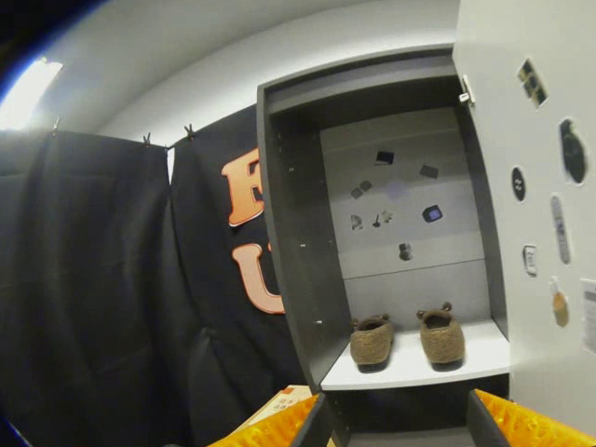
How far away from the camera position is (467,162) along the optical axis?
23.76 inches

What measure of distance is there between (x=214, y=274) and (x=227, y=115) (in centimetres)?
81.2

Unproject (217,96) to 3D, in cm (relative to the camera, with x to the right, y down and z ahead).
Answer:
(-47.0, -75.8, 143.9)

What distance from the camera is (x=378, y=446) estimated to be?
396mm

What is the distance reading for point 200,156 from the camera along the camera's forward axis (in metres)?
1.339

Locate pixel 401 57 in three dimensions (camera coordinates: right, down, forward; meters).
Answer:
(0.147, -0.345, 0.444)

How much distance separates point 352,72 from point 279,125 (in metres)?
0.178

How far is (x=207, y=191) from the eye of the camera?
4.143 ft

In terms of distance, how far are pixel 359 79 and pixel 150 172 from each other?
45.88 inches

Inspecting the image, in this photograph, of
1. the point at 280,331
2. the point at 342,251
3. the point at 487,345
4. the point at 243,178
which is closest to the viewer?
the point at 487,345

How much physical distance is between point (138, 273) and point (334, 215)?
0.866 m

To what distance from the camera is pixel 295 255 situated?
0.533m

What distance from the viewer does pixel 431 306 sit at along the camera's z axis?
0.615 m

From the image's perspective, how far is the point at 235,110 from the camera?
4.410 feet

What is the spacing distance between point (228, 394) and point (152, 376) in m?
0.331

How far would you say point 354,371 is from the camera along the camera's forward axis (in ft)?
1.514

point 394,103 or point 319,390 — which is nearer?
point 319,390

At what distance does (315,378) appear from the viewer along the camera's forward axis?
44.3cm

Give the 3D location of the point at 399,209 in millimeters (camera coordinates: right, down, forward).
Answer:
(228, -41, 666)

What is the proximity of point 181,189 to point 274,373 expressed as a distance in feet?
3.200

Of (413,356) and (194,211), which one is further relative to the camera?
(194,211)

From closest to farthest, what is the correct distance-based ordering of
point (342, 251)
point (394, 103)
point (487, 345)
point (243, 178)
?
1. point (487, 345)
2. point (394, 103)
3. point (342, 251)
4. point (243, 178)

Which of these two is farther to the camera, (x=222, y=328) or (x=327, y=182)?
(x=222, y=328)
